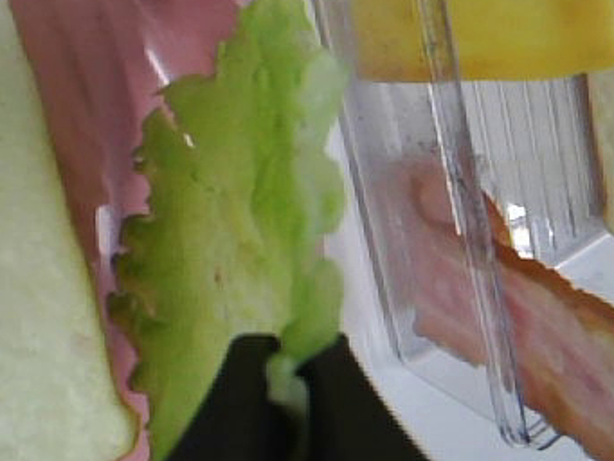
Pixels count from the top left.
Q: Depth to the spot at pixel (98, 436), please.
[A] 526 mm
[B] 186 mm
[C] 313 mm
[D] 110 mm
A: B
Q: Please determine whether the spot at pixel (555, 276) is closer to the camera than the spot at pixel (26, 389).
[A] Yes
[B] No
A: B
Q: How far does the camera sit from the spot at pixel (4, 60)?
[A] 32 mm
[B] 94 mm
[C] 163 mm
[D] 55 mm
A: C
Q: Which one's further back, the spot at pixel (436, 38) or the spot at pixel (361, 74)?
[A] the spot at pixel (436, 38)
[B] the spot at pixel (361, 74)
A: B
